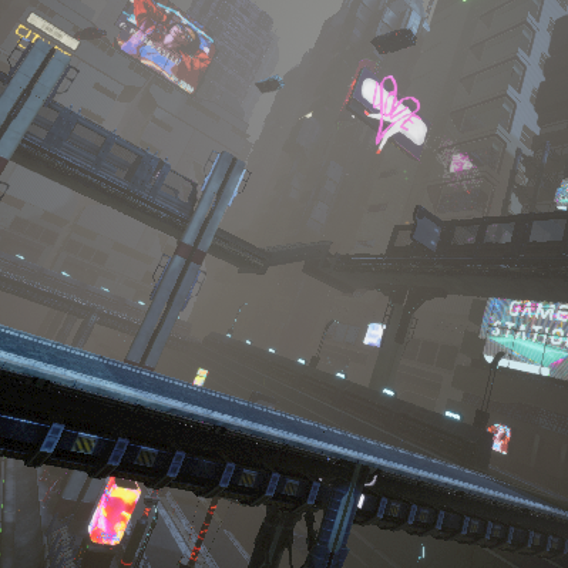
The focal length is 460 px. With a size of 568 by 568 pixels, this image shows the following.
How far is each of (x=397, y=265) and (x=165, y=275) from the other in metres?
17.8

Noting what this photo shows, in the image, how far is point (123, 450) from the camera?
10439 mm

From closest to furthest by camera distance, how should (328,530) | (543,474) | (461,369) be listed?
1. (328,530)
2. (543,474)
3. (461,369)

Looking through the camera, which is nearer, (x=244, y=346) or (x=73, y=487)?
(x=73, y=487)

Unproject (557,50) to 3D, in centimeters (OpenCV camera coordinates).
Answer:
(2871, -2453, 4299)

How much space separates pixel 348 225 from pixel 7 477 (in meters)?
55.6

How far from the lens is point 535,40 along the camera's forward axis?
55.6 metres

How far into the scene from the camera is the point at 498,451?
34322 mm

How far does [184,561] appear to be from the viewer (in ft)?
67.8

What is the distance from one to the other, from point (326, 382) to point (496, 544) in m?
20.8

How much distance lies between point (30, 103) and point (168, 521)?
31380 millimetres

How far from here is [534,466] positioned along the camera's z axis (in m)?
31.9

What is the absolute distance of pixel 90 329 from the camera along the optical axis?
188ft

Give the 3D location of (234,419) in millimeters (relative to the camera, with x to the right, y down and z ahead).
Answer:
(-1162, 3221, 11874)

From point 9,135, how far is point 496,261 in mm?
31554

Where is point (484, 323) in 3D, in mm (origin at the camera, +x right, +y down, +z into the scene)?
(17463, 3219, 38861)

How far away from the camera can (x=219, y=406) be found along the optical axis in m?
13.1

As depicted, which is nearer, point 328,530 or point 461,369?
point 328,530

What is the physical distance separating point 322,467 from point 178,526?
95.5 ft

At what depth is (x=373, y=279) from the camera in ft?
136

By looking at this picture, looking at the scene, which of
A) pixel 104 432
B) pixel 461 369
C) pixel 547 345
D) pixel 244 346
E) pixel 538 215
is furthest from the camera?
pixel 244 346

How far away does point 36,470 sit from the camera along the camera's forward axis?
38.1 meters

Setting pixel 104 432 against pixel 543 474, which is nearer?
pixel 104 432
